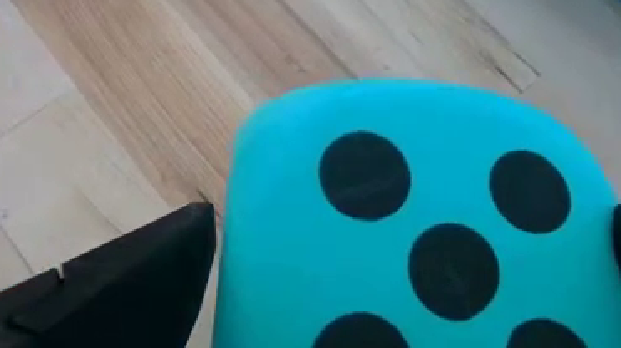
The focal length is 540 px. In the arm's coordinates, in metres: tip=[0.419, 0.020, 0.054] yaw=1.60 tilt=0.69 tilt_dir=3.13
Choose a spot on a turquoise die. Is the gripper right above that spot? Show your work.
Turquoise die: at (424, 313)
Where the gripper would land: (416, 225)
Error right in the image ~ -0.001 m
Error up in the image ~ -0.017 m
Image right, in the arm's axes = (cos(yaw), sin(yaw)) = (cos(1.60), sin(1.60)) = (-0.029, 1.000)
Image up, in the arm's axes = (-sin(yaw), cos(yaw)) = (-1.000, -0.029)
Move = error right * image right + error up * image up = -0.001 * (-0.029, 1.000) + (-0.017) * (-1.000, -0.029) = (0.017, -0.001) m
Target = tip + move = (0.419, 0.020) + (0.017, -0.001) = (0.436, 0.019) m
Distance to move = sqrt(0.017**2 + (-0.001)**2) = 0.017 m
Lined up (within 0.02 m)? 0.017 < 0.02, so yes
